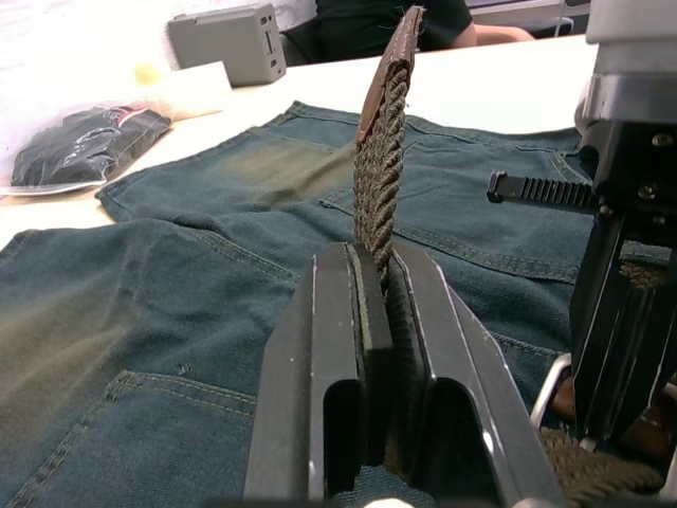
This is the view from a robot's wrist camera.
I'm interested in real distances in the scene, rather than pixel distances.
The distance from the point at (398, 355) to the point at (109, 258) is 29.0cm.
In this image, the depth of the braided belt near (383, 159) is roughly 8.5cm.
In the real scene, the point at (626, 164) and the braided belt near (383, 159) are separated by 8.9cm, point to point.
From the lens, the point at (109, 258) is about 29.8cm away.
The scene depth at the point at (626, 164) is 12.6cm.
